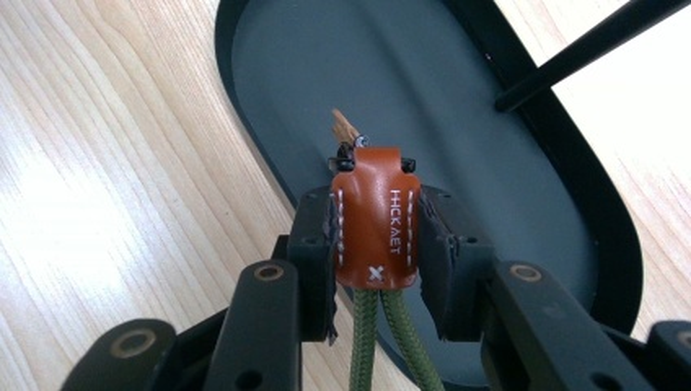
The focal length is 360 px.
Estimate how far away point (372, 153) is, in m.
0.094
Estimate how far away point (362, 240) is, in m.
0.094
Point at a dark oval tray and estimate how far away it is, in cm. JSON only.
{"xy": [382, 61], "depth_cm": 22.2}
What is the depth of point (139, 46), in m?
0.215
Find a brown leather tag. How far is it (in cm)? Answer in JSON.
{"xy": [375, 191], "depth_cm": 9.3}
